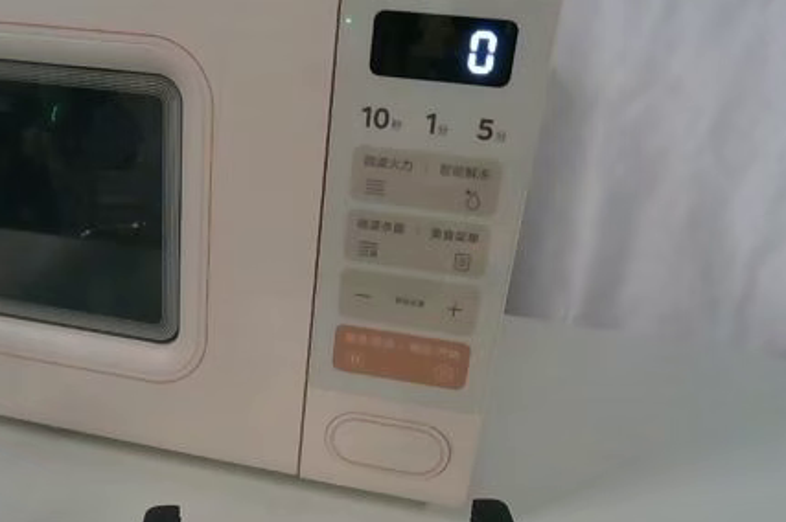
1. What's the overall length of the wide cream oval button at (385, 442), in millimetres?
57 mm.
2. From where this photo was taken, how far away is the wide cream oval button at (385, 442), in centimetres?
33.6 cm.
